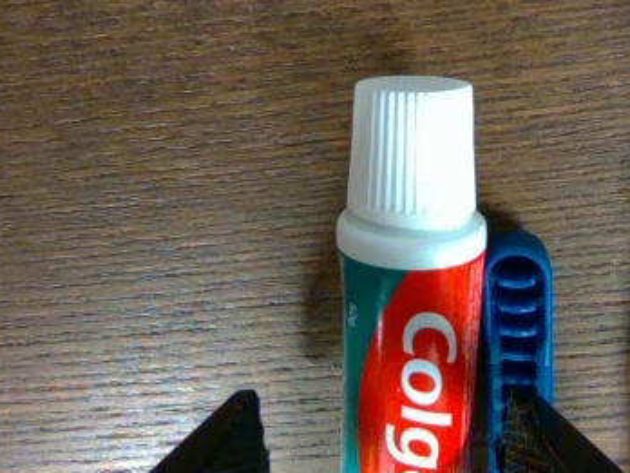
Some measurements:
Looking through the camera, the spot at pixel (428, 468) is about 85 mm away.
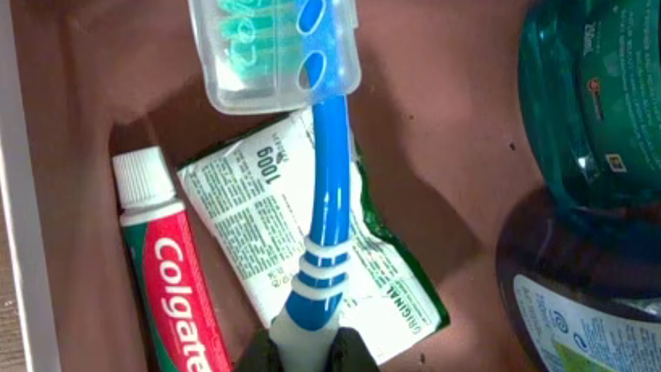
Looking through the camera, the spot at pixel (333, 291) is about 98 mm away.
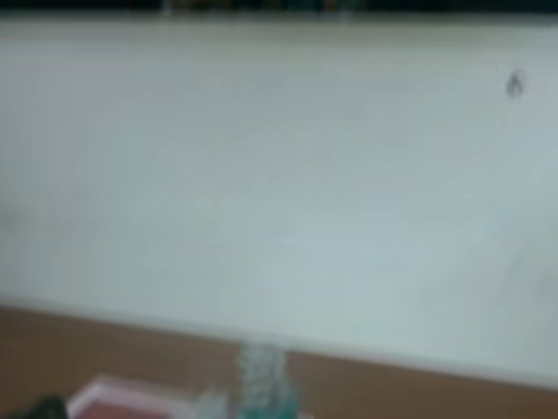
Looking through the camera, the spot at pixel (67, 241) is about 800 mm away.
